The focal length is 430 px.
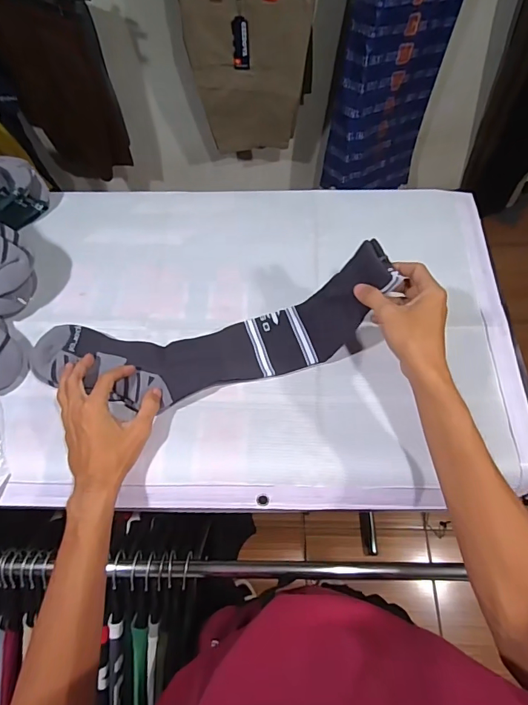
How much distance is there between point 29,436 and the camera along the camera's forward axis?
53.6cm

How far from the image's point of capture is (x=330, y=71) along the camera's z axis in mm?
1488

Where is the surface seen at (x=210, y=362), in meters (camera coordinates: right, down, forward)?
(-0.070, 0.012, 0.569)

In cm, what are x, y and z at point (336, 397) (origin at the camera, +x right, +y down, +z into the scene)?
(9.2, 5.7, 55.3)

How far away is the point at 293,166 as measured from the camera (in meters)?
1.737

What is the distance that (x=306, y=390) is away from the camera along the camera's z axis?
55.9 cm

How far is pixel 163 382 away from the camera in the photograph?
552 mm

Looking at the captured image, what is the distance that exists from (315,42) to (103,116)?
0.734 meters

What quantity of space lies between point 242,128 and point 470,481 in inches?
53.11

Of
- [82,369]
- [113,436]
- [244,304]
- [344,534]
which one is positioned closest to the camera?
[113,436]

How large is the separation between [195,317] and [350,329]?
21.6 centimetres

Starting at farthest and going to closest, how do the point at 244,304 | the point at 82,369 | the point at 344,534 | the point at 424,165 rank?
1. the point at 424,165
2. the point at 344,534
3. the point at 244,304
4. the point at 82,369

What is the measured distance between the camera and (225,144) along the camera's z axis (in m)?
1.476

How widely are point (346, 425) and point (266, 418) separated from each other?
0.098 meters

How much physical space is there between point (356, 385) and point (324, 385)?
0.041m

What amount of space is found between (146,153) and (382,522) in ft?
5.009

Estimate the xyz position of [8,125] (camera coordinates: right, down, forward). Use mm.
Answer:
(-829, -735, 1386)

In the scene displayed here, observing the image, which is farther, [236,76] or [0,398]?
[236,76]

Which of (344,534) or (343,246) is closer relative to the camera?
(343,246)

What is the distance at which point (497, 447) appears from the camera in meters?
0.523

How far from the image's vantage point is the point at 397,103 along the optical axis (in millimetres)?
1424

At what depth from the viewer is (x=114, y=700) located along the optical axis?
63.8cm

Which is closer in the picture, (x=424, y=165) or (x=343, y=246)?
(x=343, y=246)
